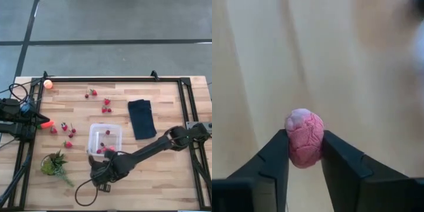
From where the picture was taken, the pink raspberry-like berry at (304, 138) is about 9.8cm away.
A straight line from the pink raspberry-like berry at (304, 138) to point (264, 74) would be 6.8cm long.
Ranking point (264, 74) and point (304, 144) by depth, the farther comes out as point (264, 74).
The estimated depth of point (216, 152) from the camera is 13.6cm.
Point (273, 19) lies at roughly 14.3cm from the camera.
